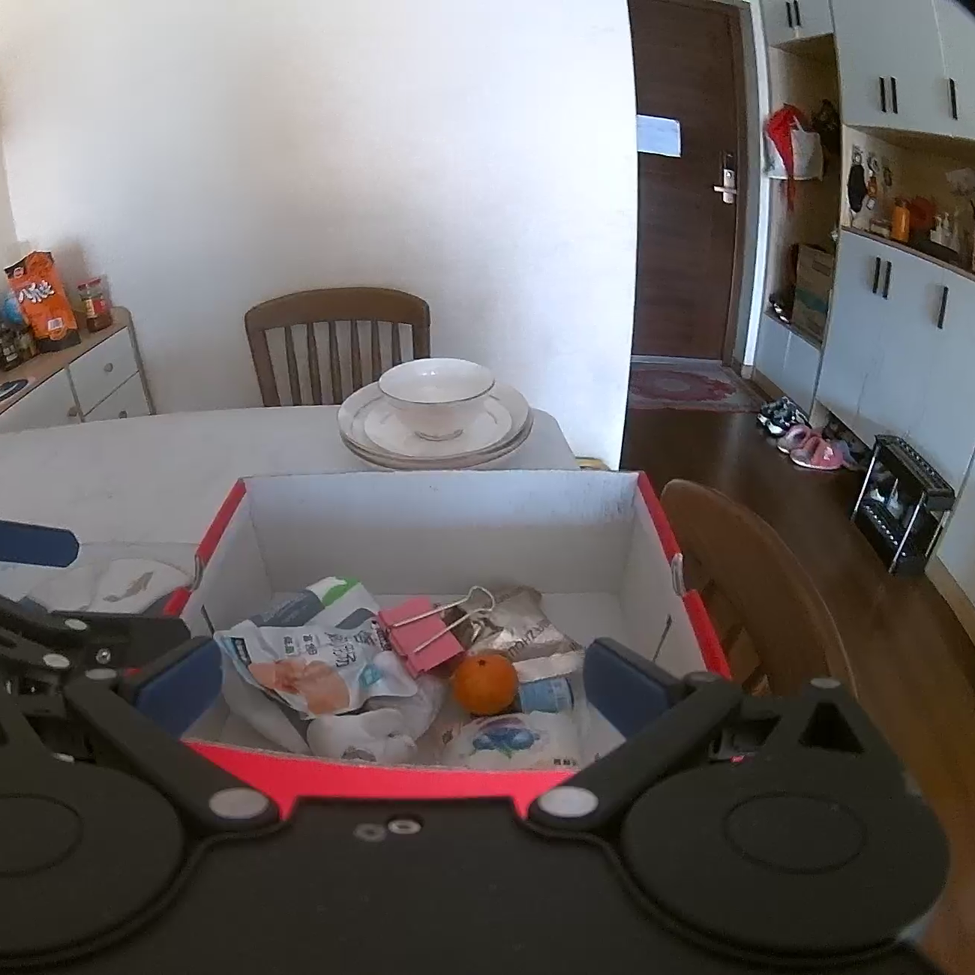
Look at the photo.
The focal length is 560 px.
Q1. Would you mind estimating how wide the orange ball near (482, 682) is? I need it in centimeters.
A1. 3.6 cm

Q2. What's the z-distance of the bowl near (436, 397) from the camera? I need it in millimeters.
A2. 553 mm

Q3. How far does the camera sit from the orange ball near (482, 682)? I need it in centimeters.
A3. 29.2 cm

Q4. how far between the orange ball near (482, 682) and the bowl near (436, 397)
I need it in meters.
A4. 0.333 m

